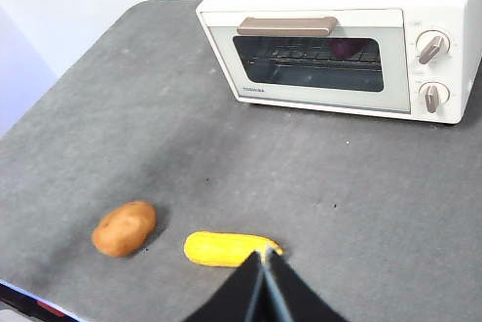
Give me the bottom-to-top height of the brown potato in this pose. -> 5.3 centimetres
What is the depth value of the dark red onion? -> 57.3 centimetres
